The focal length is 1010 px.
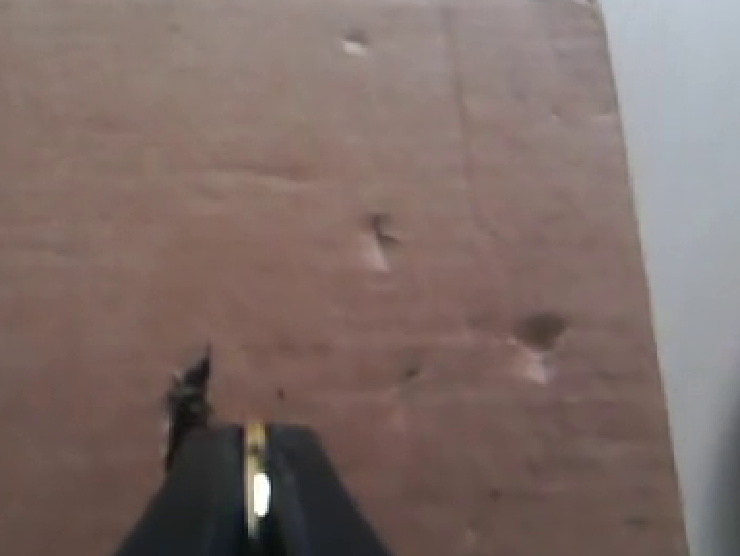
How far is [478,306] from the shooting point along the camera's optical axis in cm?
14.9

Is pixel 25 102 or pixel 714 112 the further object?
pixel 714 112

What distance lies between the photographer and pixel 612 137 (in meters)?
0.161

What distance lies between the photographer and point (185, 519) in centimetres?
9.2

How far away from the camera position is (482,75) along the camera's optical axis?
16.2 cm

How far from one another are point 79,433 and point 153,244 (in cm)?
2.9

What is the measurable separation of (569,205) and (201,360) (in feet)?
0.195

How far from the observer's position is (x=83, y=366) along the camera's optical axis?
0.139 m

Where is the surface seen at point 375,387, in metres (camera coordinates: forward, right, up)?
(0.143, 0.001, -0.015)

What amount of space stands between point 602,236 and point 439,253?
0.96 inches

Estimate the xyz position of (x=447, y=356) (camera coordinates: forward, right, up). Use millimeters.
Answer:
(146, 11, -11)

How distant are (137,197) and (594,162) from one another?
6.9 cm

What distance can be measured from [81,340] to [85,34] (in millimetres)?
50

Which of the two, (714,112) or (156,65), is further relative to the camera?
(714,112)

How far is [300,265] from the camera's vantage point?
14.8 cm

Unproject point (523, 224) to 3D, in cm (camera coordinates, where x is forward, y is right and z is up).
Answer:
(15.4, 2.3, 0.8)

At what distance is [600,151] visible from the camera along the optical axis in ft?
0.524

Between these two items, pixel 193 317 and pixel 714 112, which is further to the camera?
pixel 714 112

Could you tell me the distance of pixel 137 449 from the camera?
136 millimetres

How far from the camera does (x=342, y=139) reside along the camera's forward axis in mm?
155
